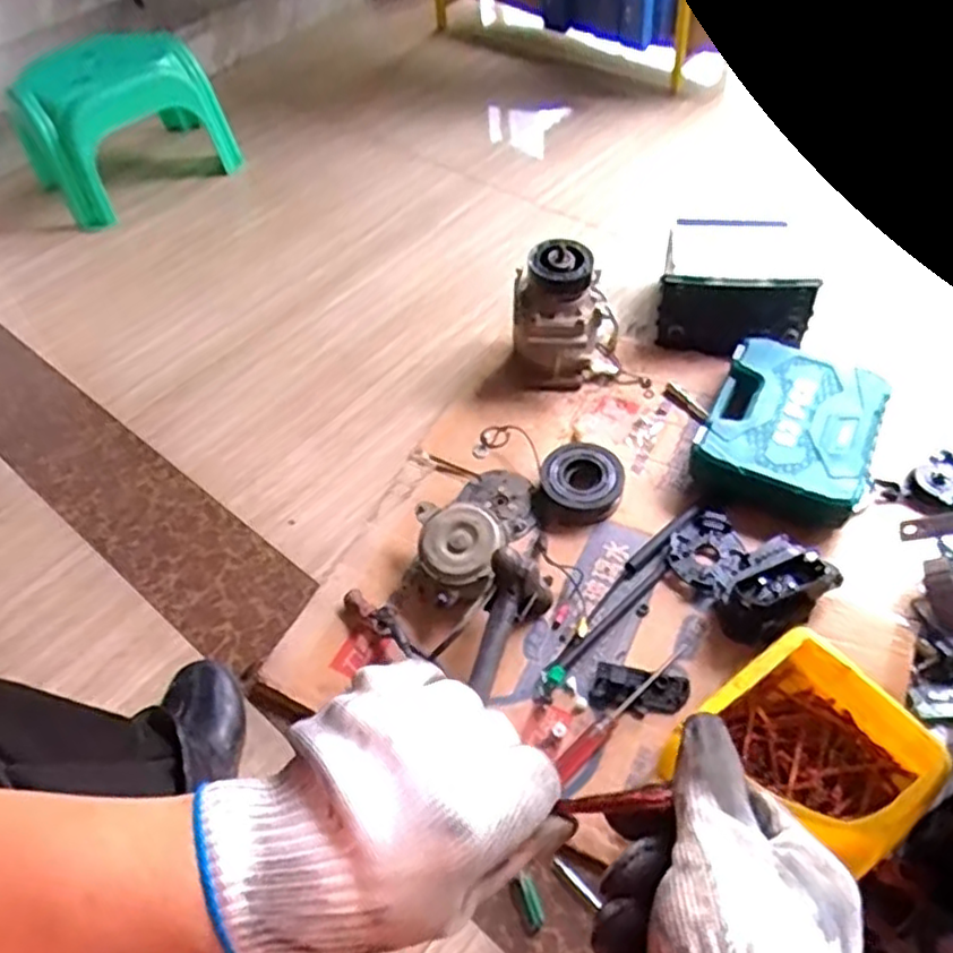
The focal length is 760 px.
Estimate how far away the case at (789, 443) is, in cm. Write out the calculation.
Endpoints: (697, 431), (871, 484)
Real size ≈ 23.5 cm
Size in pixels = √((871 − 697)² + (484 − 431)²) = 182 px
Depth = focal length × real size ÷ size in pixels = 760 × 23.5 ÷ 182 = 98.1 cm
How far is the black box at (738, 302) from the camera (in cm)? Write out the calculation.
Endpoints: (659, 285), (822, 285)
Real size ≈ 24.6 cm
Size in pixels = 822 − 659 = 163 px
Depth = focal length × real size ÷ size in pixels = 760 × 24.6 ÷ 163 = 114.7 cm
